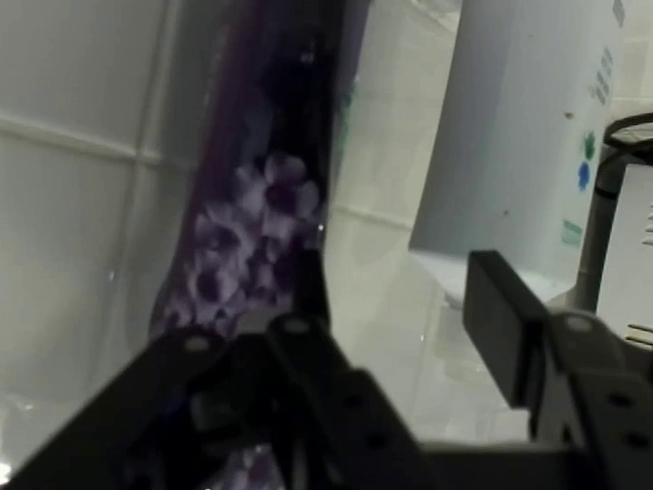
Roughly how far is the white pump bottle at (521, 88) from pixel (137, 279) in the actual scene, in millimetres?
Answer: 145
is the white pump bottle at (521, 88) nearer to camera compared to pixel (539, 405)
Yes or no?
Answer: no
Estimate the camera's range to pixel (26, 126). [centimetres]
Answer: 18.7
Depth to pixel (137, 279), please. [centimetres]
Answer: 22.9
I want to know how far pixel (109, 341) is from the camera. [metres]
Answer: 0.225
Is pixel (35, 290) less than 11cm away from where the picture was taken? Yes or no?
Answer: no
